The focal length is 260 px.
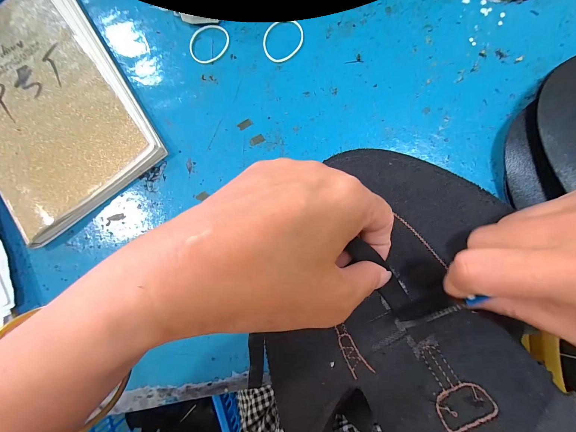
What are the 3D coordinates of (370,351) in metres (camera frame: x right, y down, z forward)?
(0.050, 0.082, 0.157)

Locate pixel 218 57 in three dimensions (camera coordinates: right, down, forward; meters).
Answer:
(-0.072, -0.164, 0.268)

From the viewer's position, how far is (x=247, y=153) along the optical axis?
0.258 meters

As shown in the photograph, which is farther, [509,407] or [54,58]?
[54,58]

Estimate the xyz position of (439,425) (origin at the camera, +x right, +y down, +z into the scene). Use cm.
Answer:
(7.5, 10.4, 12.9)

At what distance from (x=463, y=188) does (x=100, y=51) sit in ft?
1.218

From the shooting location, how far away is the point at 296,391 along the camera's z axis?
0.536 ft

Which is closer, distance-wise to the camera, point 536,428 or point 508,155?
point 536,428

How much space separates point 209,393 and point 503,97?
37.9 cm

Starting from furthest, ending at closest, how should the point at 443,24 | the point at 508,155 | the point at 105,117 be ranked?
the point at 105,117, the point at 443,24, the point at 508,155

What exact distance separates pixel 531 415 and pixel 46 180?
1.337ft

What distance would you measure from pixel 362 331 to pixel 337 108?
195mm

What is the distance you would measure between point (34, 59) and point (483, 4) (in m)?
0.454

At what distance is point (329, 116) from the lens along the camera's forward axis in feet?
0.813

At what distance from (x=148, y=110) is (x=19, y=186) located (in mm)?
152

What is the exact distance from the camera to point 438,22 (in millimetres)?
238

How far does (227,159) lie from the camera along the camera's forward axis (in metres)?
0.260

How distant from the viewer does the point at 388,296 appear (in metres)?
0.162

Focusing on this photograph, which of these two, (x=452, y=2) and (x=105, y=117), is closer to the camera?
(x=452, y=2)

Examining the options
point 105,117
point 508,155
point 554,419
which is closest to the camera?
point 554,419

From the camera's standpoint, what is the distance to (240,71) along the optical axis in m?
0.263

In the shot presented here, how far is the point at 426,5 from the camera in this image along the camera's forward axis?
0.793 ft

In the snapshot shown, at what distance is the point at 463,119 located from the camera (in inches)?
9.07
